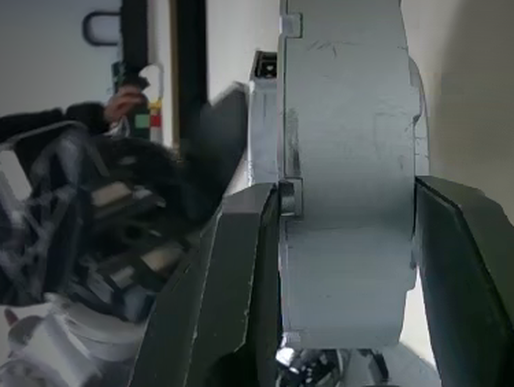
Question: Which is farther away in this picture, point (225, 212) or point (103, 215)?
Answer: The more distant is point (103, 215).

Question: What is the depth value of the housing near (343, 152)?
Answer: Roughly 9.4 centimeters from the viewpoint.

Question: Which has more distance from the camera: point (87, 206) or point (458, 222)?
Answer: Point (87, 206) is further.

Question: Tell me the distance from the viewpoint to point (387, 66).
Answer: It's about 9.9 centimeters away.

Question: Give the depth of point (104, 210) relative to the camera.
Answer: The depth is 20.3 centimeters.

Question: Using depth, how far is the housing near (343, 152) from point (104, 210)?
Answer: It comes to 13.1 centimeters.

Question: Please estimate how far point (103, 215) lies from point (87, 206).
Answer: 0.7 centimeters

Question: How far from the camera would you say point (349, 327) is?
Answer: Its depth is about 11.1 centimeters.

